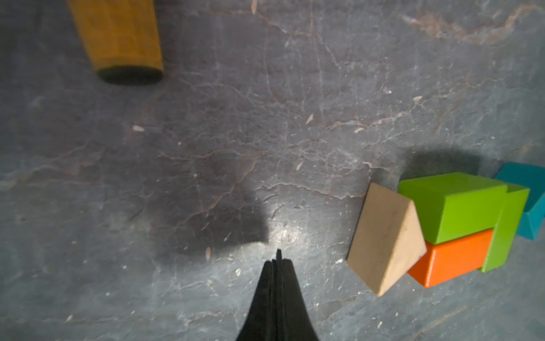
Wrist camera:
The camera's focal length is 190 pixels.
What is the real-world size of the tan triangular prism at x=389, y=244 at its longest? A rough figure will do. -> roughly 57 millimeters
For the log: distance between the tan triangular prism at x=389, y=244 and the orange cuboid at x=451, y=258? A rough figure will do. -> roughly 53 millimeters
